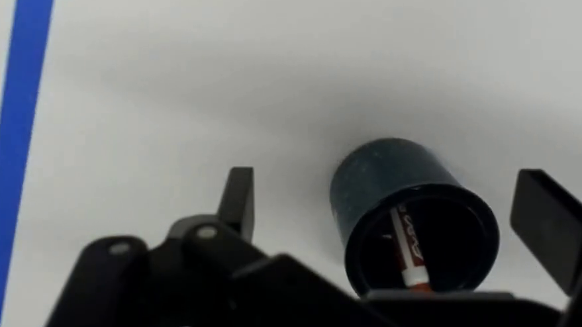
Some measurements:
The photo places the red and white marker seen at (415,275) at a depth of 327 mm.
